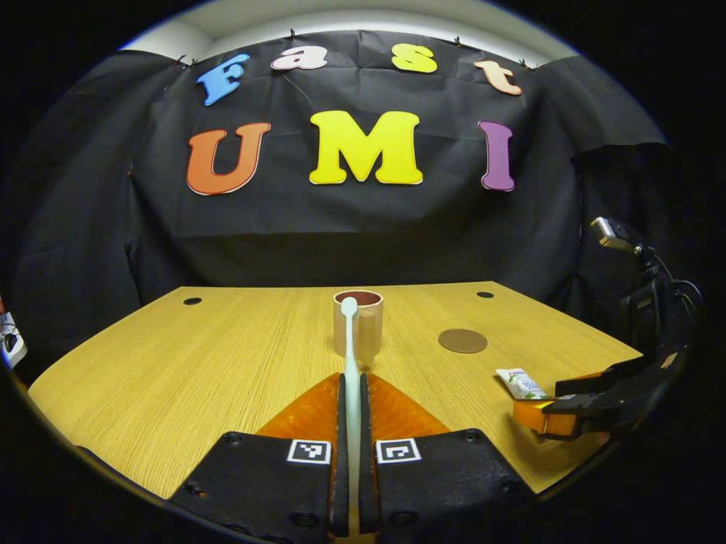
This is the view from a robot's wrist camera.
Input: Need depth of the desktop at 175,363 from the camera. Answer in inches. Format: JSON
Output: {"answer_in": 10}
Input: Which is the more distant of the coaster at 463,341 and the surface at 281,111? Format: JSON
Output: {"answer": "surface at 281,111"}
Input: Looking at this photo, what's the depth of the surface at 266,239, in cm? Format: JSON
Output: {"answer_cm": 65}
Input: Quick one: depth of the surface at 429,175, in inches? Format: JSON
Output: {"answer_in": 27}
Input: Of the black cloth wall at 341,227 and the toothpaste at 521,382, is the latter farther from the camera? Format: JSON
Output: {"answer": false}
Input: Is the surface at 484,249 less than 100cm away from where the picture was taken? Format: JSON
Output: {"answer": true}
